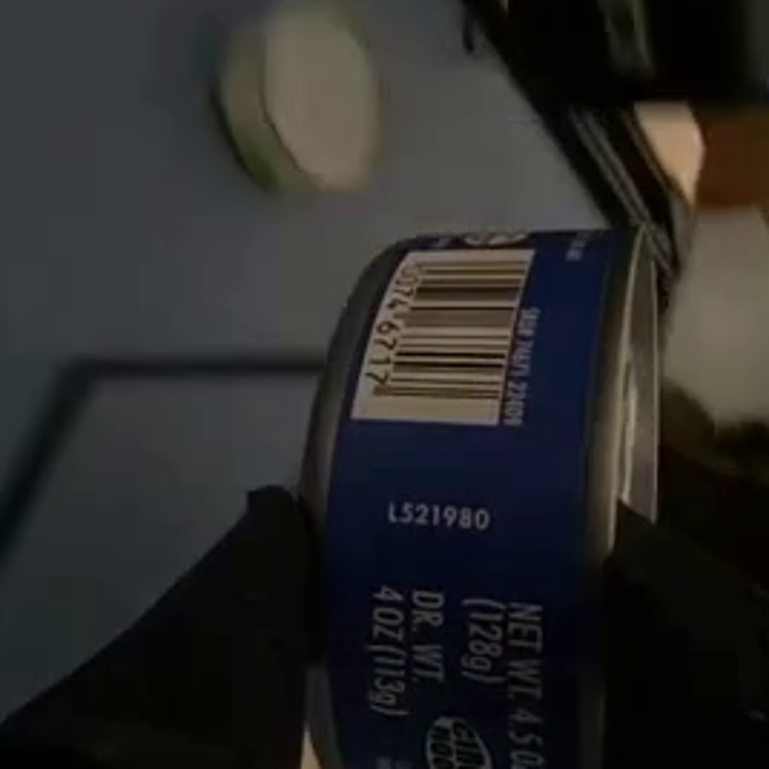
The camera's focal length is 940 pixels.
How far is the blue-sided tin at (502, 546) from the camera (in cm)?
9.0
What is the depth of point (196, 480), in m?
0.403
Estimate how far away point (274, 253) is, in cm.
44.0
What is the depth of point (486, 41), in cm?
57.2
